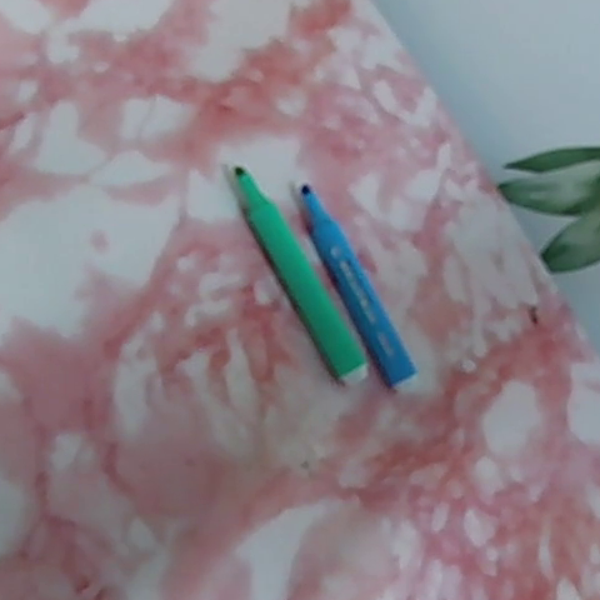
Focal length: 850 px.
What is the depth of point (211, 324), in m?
0.36
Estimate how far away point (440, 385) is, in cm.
48.7
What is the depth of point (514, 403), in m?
0.55
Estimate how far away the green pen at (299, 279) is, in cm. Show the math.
Actual size ≈ 12.2 cm
Edges: (235, 167), (358, 381)
Apparent size = √((358 − 235)² + (381 − 167)²) = 247 px
Distance from the camera = focal length × actual size ÷ apparent size = 850 × 12.2 ÷ 247 = 42.0 cm
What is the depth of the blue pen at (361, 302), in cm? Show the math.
Actual size ≈ 11.6 cm
Edges: (302, 187), (402, 381)
Apparent size = √((402 − 302)² + (381 − 187)²) = 218 px
Distance from the camera = focal length × actual size ÷ apparent size = 850 × 11.6 ÷ 218 = 45.2 cm
